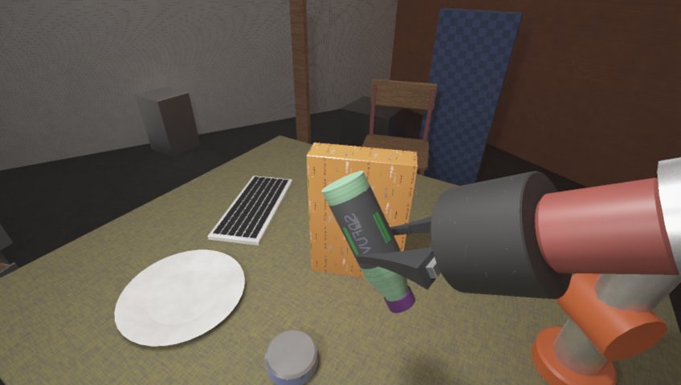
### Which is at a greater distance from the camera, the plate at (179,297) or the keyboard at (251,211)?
The keyboard

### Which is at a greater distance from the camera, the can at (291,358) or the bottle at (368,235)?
The can

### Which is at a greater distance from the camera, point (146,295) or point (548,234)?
Point (146,295)

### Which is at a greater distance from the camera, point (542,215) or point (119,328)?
Point (119,328)

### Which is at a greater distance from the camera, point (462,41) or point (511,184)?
Point (462,41)

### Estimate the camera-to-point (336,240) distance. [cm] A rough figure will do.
68cm

